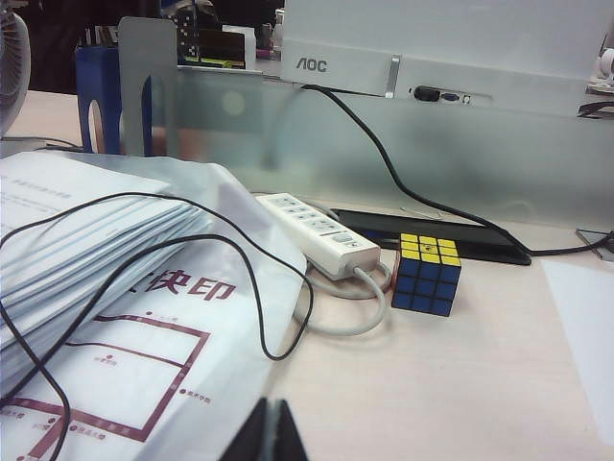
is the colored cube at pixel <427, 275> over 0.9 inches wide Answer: Yep
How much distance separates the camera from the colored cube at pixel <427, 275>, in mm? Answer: 417
